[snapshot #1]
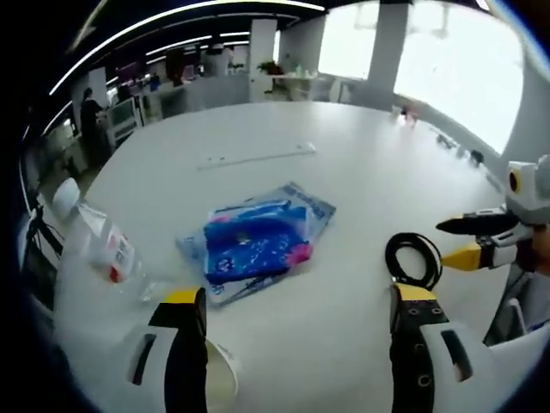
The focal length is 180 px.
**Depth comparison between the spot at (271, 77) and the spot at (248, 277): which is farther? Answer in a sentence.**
The spot at (271, 77) sits farther back.

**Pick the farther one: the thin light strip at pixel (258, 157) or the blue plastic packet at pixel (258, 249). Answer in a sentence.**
I'd go with the thin light strip.

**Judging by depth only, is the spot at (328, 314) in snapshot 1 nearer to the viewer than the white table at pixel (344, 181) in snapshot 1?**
Yes

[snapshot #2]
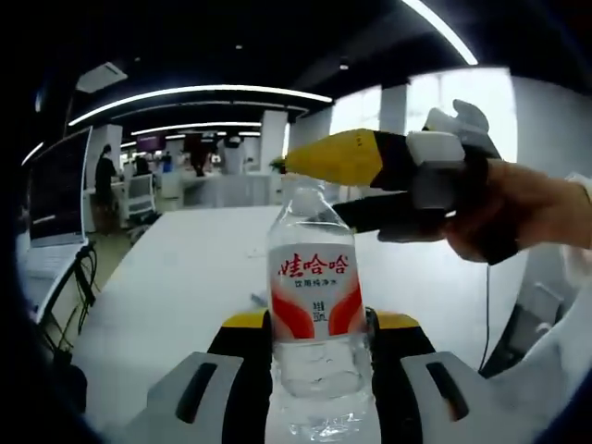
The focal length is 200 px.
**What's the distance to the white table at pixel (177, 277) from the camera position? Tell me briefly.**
0.398 m or so.

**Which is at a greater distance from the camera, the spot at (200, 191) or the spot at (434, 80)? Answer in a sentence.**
It would be the spot at (434, 80).

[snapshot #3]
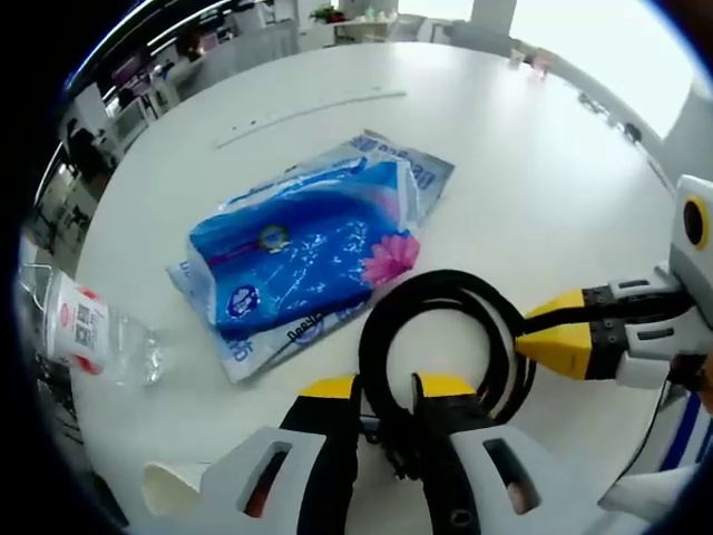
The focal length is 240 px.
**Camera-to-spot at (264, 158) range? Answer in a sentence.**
It's about 0.215 m away.

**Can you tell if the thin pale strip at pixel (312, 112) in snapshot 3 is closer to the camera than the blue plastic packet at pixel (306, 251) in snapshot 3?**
No

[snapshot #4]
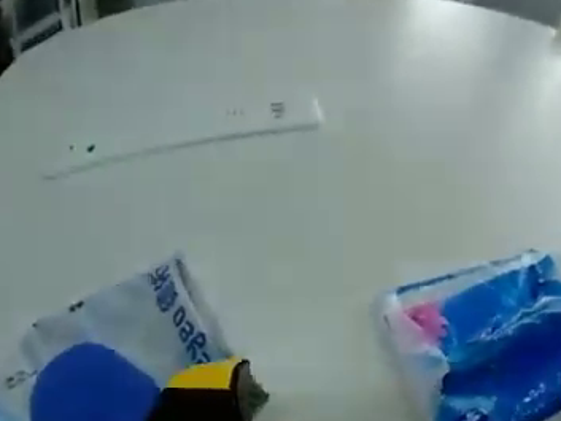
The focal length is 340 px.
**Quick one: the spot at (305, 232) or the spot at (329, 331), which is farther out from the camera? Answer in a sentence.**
It's the spot at (305, 232).

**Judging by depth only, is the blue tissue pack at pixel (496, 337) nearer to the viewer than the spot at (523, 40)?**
Yes

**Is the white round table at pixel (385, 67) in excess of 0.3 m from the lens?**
Yes

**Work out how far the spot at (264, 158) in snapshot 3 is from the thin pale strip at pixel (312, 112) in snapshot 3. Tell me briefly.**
Estimated: 0.113 m.

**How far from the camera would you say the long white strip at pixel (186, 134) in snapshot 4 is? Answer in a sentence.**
Its depth is about 0.306 m.

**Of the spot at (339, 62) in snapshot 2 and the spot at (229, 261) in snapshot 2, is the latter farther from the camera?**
No

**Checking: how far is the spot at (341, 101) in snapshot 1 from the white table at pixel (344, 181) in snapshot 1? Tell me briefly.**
Estimated: 2.775 m.

